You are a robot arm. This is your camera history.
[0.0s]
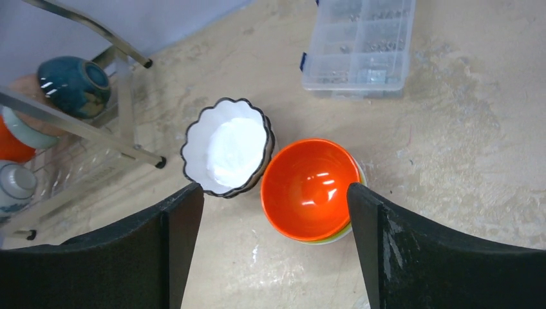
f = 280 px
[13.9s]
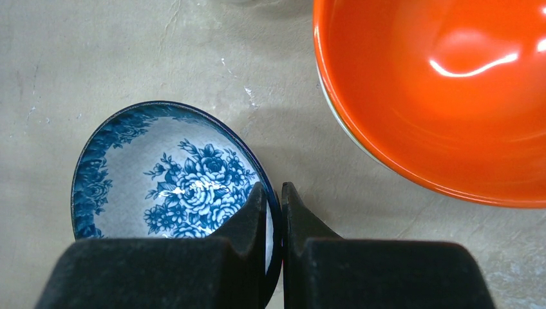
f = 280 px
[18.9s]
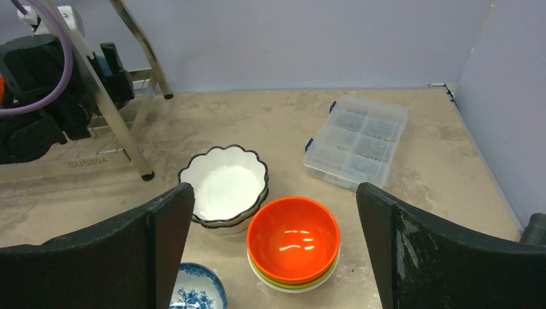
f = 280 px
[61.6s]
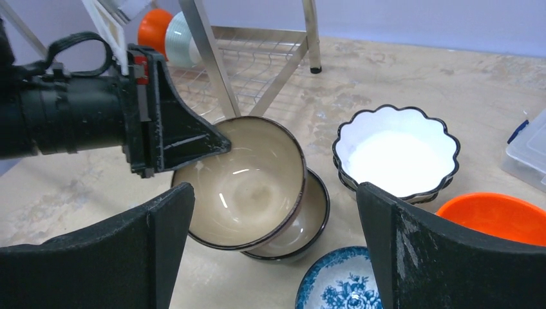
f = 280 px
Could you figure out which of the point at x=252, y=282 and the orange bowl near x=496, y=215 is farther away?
The point at x=252, y=282.

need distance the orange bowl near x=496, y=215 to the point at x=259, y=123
Around 24.3 cm.

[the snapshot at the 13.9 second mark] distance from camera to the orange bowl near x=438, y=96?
Around 11.1 cm.

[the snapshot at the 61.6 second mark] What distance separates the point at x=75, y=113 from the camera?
Around 18.9 cm.

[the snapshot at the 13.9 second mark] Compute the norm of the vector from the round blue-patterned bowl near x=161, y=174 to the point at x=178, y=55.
Around 8.7 cm.

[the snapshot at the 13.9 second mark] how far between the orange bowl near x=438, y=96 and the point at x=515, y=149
Around 3.3 cm.

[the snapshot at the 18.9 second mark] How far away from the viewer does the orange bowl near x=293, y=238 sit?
Around 36.9 cm.

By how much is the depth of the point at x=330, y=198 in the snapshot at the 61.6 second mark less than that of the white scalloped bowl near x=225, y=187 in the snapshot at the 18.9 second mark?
7.9 cm.

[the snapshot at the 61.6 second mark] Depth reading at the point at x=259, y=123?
Around 28.1 cm.

